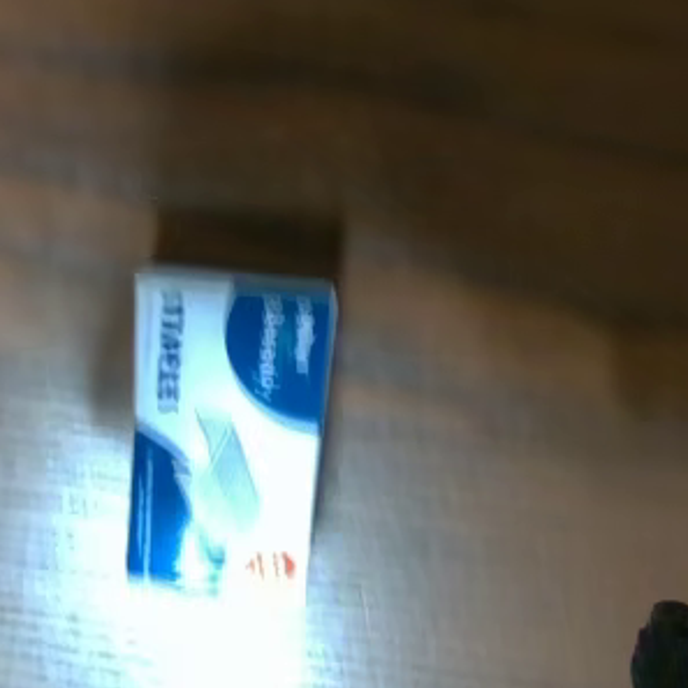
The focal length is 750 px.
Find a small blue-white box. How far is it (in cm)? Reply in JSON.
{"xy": [235, 332], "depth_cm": 11.4}
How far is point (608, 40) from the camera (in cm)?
11.2
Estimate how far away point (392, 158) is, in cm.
11.9
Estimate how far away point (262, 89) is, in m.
0.118
